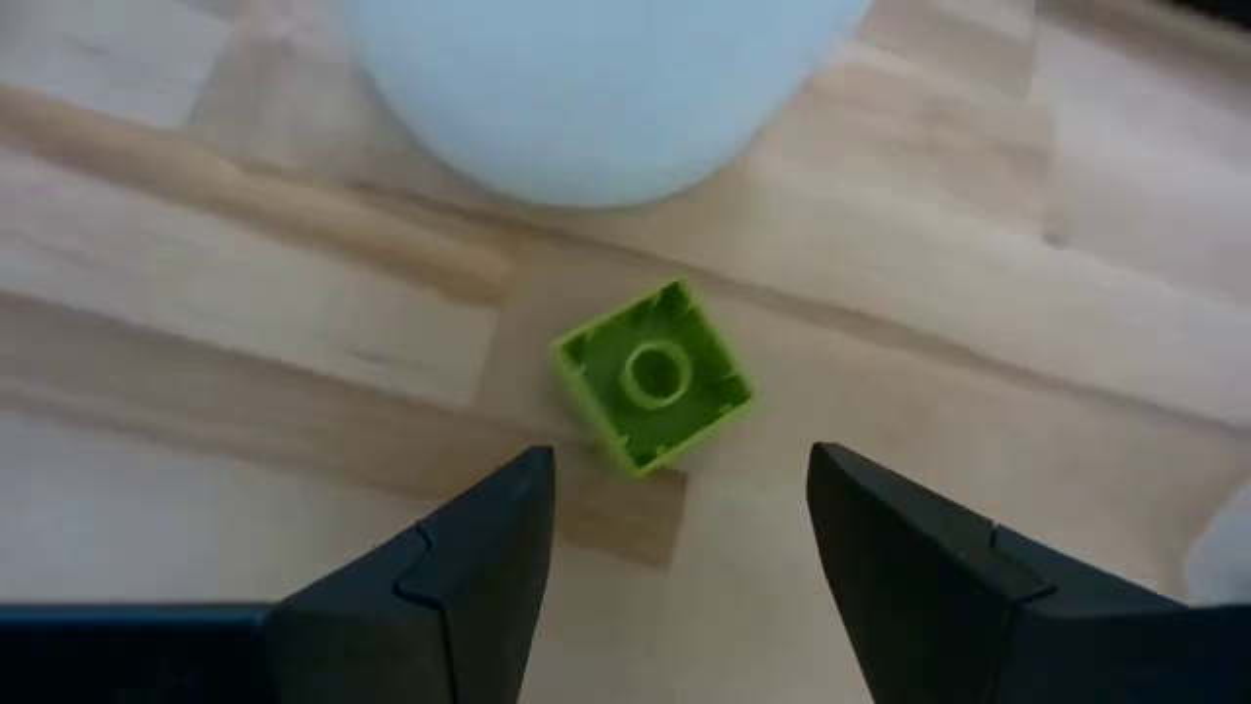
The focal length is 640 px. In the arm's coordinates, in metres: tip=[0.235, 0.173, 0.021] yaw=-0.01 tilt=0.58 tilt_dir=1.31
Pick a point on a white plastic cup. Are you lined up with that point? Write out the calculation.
White plastic cup: pixel (583, 100)
Going straight down, the gripper lands at: (661, 472)
Gap right in the image: about -0.020 m
Gap up in the image: about 0.062 m
Image right, in the arm's axes = (cos(yaw), sin(yaw)) = (cos(-0.01), sin(-0.01)) = (1.000, -0.010)
Image up, in the arm's axes = (-sin(yaw), cos(yaw)) = (0.010, 1.000)
Move = gap right * image right + gap up * image up = -0.020 * (1.000, -0.010) + 0.062 * (0.010, 1.000) = (-0.019, 0.062) m
Goal = tip + move = (0.235, 0.173) + (-0.019, 0.062) = (0.216, 0.235) m
Length of the move = sqrt((-0.019)^2 + 0.062^2) = 0.065 m
Lined up (within 0.02 m)? 0.065 >= 0.02, so no
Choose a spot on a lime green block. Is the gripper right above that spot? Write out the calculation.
Lime green block: pixel (653, 380)
Going straight down, the gripper lands at: (661, 472)
Gap right in the image: about -0.001 m
Gap up in the image: about 0.019 m
Image right, in the arm's axes = (cos(yaw), sin(yaw)) = (cos(-0.01), sin(-0.01)) = (1.000, -0.010)
Image up, in the arm's axes = (-sin(yaw), cos(yaw)) = (0.010, 1.000)
Move = gap right * image right + gap up * image up = -0.001 * (1.000, -0.010) + 0.019 * (0.010, 1.000) = (-0.001, 0.019) m
Goal = tip + move = (0.235, 0.173) + (-0.001, 0.019) = (0.234, 0.192) m
Length of the move = sqrt((-0.001)^2 + 0.019^2) = 0.019 m
Lined up (within 0.02 m)? 0.019 < 0.02, so yes
